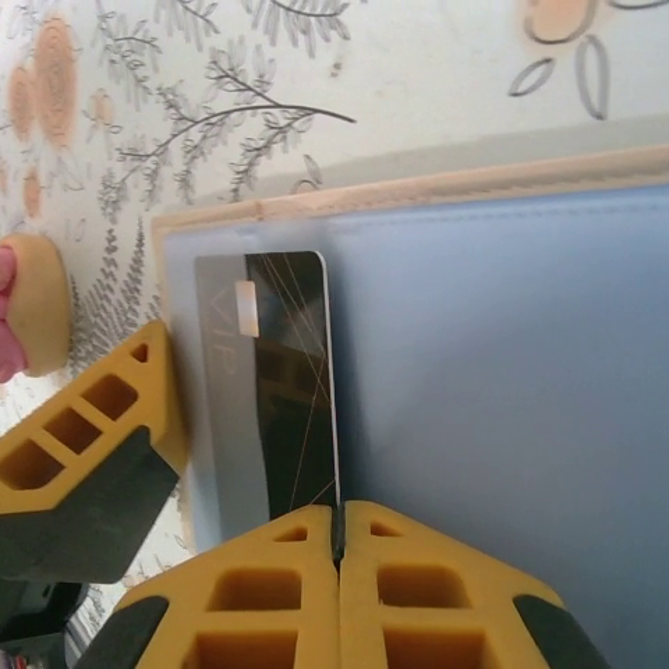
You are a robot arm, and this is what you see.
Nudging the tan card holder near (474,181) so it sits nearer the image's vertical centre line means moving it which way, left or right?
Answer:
left
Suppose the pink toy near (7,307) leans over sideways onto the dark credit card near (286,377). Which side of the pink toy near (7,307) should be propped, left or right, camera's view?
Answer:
right
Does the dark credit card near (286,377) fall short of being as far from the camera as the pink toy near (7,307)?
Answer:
yes
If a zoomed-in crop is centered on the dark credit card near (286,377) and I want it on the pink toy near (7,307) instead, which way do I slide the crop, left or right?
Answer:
left
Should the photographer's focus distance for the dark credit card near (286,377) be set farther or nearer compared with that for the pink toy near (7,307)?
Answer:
nearer
